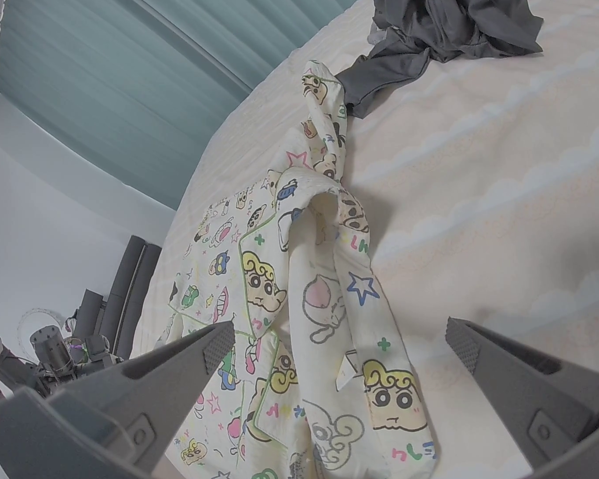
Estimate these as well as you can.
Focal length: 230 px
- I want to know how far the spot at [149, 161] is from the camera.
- 185.3 centimetres
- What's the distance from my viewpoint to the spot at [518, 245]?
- 9.5 centimetres
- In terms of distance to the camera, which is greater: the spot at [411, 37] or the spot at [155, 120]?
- the spot at [155, 120]
